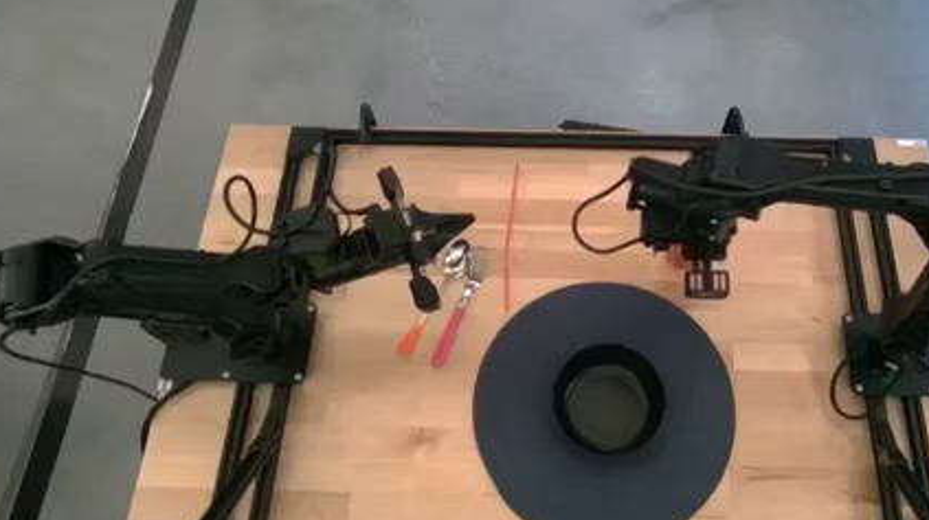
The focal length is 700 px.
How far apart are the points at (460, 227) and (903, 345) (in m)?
0.599
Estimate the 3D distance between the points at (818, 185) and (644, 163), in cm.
19.1
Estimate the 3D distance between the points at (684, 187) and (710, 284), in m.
0.156
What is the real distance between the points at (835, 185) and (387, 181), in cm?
51.5
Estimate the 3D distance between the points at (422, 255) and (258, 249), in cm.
19.5
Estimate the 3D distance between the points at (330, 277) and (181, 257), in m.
0.162
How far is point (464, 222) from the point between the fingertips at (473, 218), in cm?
1.5
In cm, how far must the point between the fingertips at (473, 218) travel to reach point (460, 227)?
2.2
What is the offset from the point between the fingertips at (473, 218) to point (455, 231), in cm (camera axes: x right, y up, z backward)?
-2.0, -1.7, 1.4
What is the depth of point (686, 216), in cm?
87.1
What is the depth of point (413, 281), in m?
0.845
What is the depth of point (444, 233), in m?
0.873
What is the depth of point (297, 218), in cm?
78.2
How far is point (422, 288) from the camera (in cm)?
84.3
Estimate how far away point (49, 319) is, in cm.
73.2
